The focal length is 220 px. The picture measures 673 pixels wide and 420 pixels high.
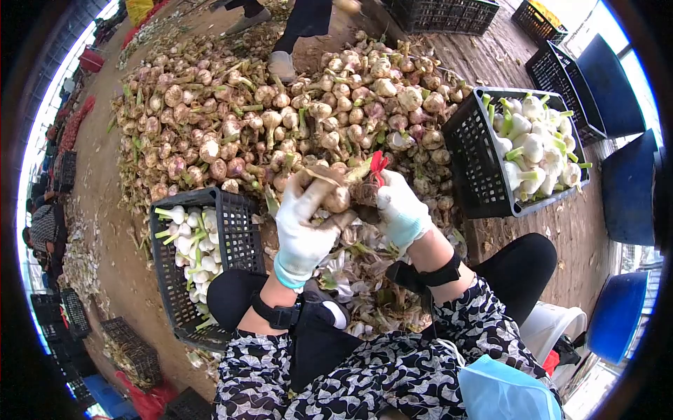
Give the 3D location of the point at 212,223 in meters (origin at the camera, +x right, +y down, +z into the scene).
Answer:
(-0.358, 0.061, 0.527)

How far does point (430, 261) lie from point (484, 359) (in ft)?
0.49

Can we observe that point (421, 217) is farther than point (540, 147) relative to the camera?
No

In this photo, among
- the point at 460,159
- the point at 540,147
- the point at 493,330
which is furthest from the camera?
the point at 460,159

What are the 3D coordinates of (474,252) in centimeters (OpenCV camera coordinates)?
(41.2, 15.4, 55.5)

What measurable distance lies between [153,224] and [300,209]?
1.870 ft

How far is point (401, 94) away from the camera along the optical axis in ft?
1.69

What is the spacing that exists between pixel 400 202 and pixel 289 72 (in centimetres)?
64.5

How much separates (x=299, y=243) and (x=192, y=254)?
479 mm

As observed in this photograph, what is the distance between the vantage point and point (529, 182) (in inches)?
12.51

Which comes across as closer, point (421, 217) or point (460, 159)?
point (421, 217)

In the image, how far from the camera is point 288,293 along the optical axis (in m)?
0.26

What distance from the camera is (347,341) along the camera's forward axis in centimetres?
38.2

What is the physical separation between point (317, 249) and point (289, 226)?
0.04m

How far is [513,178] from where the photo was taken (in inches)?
13.35

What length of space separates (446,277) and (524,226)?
541mm

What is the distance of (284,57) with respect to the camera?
62.7 centimetres

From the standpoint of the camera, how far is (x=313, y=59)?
733mm

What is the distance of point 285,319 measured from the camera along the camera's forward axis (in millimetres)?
256

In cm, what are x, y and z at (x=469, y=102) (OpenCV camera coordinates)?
(29.9, -23.0, 39.5)

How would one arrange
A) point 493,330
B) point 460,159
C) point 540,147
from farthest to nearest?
point 460,159
point 540,147
point 493,330

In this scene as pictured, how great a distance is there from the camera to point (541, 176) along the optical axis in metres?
0.30
